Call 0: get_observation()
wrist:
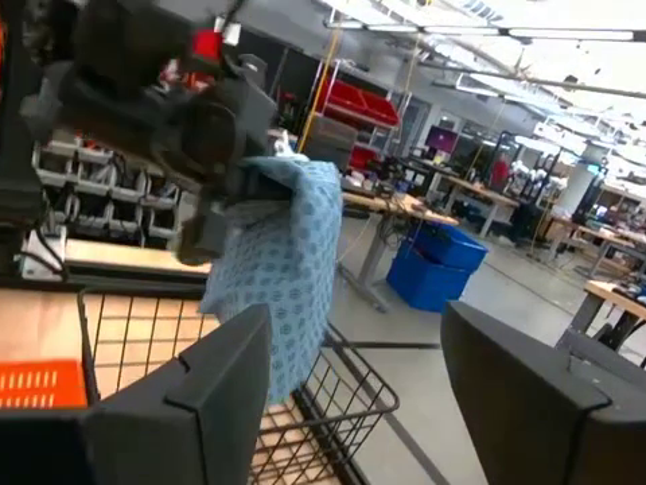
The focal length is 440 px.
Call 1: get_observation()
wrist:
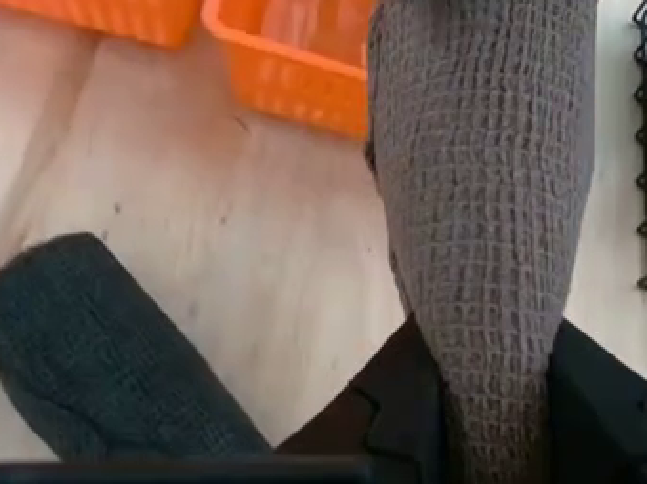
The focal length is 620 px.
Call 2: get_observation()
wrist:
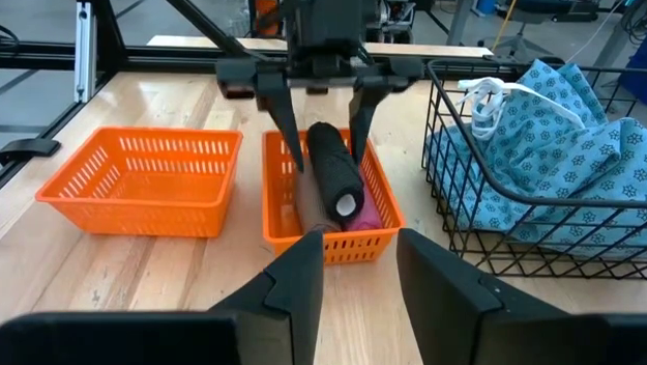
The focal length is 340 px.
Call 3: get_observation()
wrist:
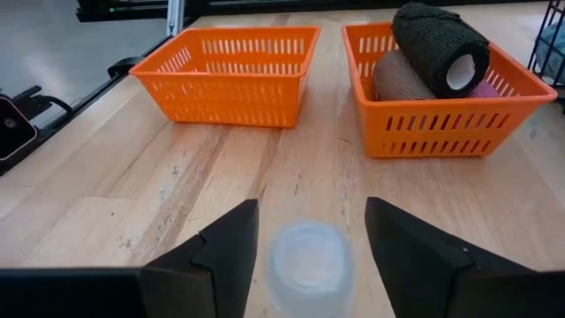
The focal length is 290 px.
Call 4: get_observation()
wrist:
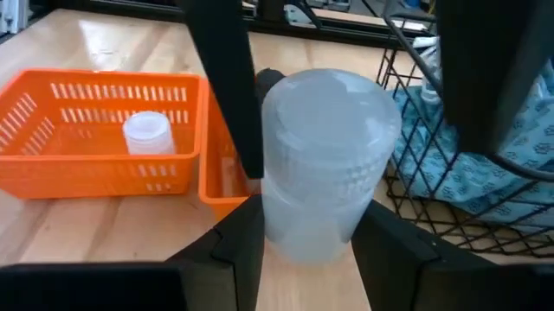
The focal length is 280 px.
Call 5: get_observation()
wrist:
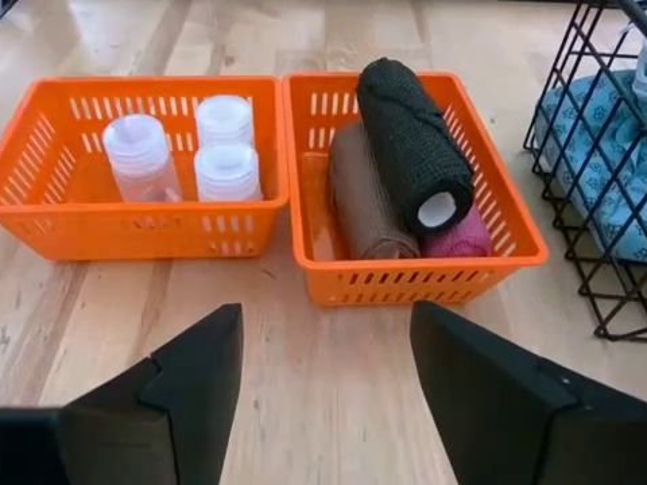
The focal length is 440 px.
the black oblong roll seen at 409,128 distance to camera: 0.21 m
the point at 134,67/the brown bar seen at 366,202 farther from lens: The point at 134,67
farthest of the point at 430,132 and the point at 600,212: The point at 600,212
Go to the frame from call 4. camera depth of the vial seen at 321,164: 0.06 m
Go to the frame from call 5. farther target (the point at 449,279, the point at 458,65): The point at 458,65
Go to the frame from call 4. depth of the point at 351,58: 0.48 m
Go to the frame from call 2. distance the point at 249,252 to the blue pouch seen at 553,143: 0.31 m
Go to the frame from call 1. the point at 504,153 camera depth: 0.09 m
